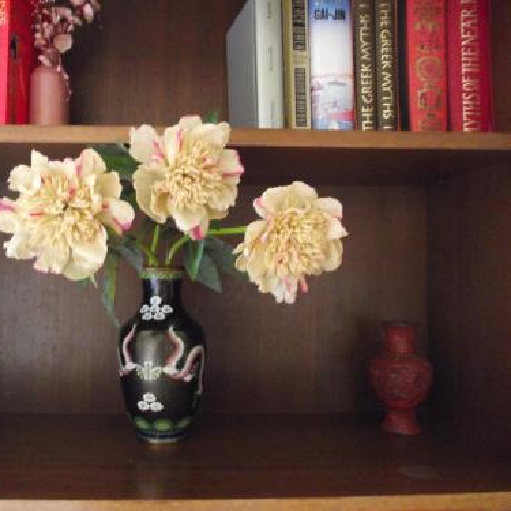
Can you tell me which is farther away, the peony flower seen at (63, 214) or point (429, 2)?
(1) the peony flower seen at (63, 214)
(2) point (429, 2)

2

Guess how far the green leaf seen at (111, 285) is from the lens.
(1) 87.7 cm
(2) 57.0 cm

1

Can you tell me whether point (154, 109) or point (447, 106) is closer to the camera?
(1) point (447, 106)
(2) point (154, 109)

1

What's the camera depth reading for the flower stem seen at (209, 233)?
(1) 86.9 cm
(2) 42.9 cm

1

The black ceramic vase seen at (161, 360) closer than 69 cm to the lens?
(1) Yes
(2) No

2

Let me know the depth of point (299, 108).
(1) 49.7 cm
(2) 93.3 cm

2

I'd like to know the distance between the peony flower seen at (63, 214) and point (299, 108).
(1) 8.0 cm
(2) 33.6 cm
(3) 16.4 cm

2

How far is the flower stem seen at (209, 233) located from the green leaf seen at (111, 285)?
(1) 5.9 cm
(2) 2.8 cm
(3) 12.6 cm

3

